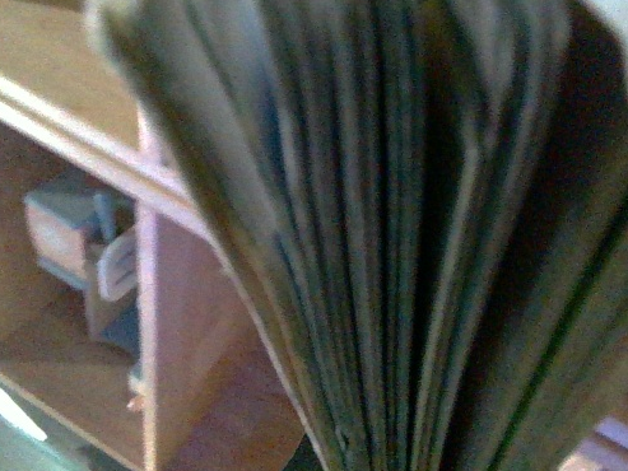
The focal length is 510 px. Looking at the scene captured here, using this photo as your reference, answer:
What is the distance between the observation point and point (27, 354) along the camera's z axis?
0.81 meters

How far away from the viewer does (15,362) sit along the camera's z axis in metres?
0.80

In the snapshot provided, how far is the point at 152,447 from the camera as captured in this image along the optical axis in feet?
2.03

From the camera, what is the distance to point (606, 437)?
0.876 ft

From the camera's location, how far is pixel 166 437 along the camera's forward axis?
635 millimetres

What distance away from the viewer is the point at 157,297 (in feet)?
1.37
